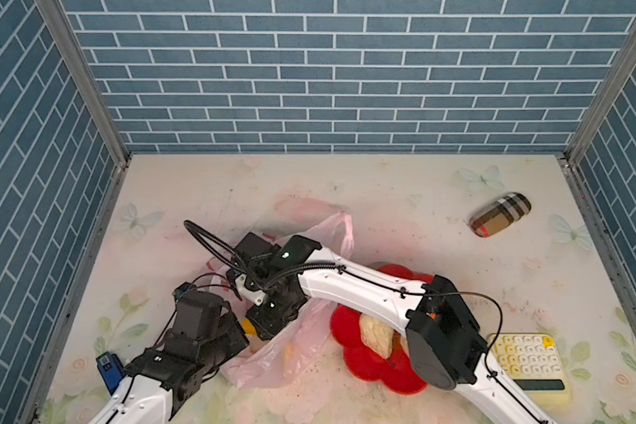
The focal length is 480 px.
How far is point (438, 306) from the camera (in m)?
0.642
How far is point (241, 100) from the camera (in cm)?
113.7
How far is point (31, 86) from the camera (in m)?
0.896
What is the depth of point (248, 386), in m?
0.826
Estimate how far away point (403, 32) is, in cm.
100.4
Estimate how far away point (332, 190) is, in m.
1.165
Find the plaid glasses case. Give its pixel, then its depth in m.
(511, 206), 1.092 m
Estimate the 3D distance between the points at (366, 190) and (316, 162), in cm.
15.7
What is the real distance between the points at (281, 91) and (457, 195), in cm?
49.2
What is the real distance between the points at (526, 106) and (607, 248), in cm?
38.7
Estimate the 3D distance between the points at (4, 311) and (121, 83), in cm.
54.7
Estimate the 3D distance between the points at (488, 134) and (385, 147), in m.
0.266
